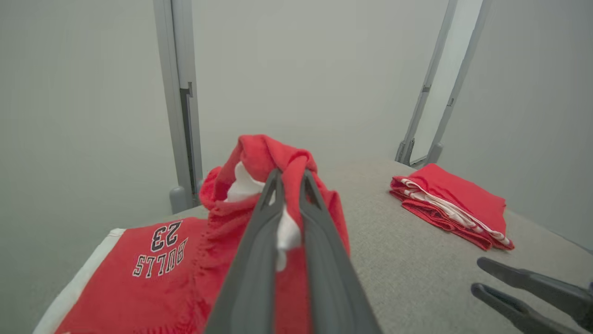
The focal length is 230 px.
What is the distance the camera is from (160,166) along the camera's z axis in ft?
1.763

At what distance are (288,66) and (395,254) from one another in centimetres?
53.0

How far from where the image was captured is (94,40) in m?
0.380

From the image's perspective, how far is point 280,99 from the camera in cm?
65.5

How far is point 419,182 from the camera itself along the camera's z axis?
388mm

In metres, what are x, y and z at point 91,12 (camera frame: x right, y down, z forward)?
(-0.347, -0.252, 0.362)

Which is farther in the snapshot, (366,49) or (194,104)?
(366,49)

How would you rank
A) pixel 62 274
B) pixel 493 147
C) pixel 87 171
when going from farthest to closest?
pixel 493 147, pixel 87 171, pixel 62 274

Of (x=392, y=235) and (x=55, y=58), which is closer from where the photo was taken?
(x=392, y=235)

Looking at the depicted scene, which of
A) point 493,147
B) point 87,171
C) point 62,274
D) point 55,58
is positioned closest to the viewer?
point 62,274

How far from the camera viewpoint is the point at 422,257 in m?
0.276

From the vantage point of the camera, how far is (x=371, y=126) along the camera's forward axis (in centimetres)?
92.9

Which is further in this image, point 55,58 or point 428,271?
point 55,58

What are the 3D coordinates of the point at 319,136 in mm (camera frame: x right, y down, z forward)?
(83, -84, 800)

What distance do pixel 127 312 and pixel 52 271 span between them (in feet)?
0.350

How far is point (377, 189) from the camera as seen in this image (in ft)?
1.328

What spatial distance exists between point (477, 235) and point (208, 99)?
22.78 inches

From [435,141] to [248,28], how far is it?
3.392 ft

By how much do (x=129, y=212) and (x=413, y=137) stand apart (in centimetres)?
114.0

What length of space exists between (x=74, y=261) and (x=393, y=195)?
0.438m

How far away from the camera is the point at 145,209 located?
55.9 centimetres

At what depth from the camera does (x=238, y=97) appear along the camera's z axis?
58.2 centimetres

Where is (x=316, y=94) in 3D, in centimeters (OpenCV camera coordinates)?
(6.4, -20.8, 71.4)
